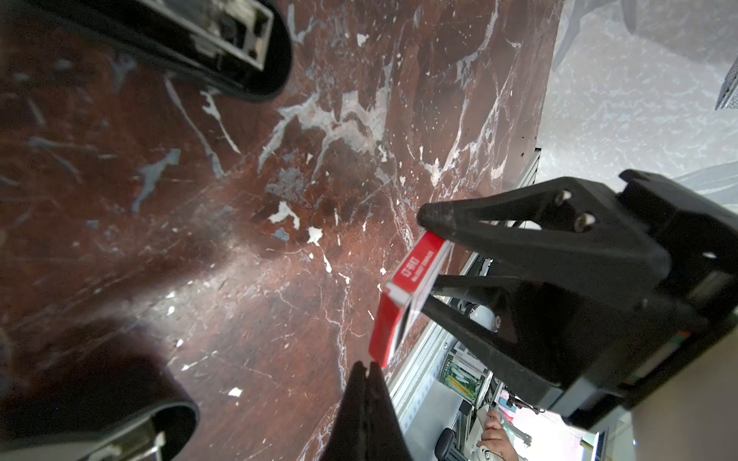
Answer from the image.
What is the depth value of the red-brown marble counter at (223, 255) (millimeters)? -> 106
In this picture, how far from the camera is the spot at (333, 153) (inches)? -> 5.3
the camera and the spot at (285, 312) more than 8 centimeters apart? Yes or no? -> yes
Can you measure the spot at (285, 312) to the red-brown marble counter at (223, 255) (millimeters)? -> 48
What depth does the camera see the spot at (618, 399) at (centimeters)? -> 10.6
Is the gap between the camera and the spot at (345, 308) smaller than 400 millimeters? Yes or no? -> yes
